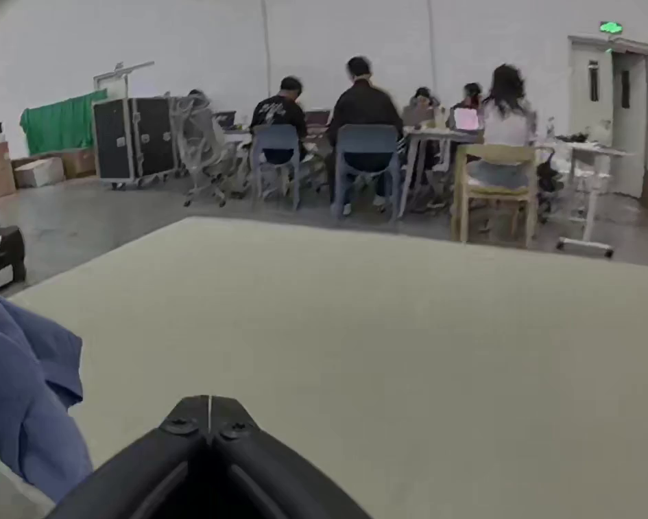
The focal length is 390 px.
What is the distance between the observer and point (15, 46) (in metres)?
6.770

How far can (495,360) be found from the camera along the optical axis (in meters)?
0.649

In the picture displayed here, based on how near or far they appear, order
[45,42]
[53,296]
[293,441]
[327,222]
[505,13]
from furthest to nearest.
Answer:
1. [45,42]
2. [505,13]
3. [327,222]
4. [53,296]
5. [293,441]

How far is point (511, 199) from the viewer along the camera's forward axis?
8.775 feet

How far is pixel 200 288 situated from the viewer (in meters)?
0.892

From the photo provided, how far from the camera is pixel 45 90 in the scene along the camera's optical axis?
23.155 feet

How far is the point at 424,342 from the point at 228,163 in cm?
366.6

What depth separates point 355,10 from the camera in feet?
16.693

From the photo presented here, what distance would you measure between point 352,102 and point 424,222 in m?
1.235

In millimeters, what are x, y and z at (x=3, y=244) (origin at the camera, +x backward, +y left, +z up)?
(-1739, 1853, 76)

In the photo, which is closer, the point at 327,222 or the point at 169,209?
the point at 327,222

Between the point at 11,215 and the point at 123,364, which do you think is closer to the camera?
the point at 123,364

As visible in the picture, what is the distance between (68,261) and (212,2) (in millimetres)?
5445

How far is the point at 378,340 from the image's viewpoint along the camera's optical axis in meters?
0.711

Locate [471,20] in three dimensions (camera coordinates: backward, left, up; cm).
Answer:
(-472.4, -230.7, 322.9)

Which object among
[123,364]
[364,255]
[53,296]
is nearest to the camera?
[123,364]

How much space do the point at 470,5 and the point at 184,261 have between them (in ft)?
18.575

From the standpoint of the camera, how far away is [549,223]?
349.8 centimetres

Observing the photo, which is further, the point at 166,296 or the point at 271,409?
the point at 166,296

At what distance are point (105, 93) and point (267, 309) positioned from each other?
314.06 inches

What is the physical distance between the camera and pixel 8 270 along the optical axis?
181.0 centimetres

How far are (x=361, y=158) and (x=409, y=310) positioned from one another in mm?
2291

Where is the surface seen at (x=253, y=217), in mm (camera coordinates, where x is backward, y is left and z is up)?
(-3456, 628, 373)
